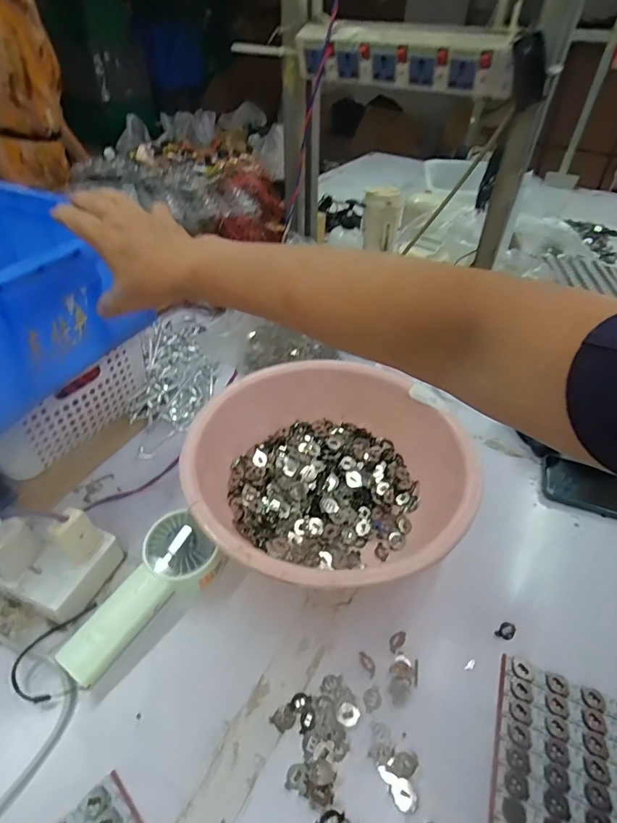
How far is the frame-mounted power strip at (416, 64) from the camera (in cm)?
62.5
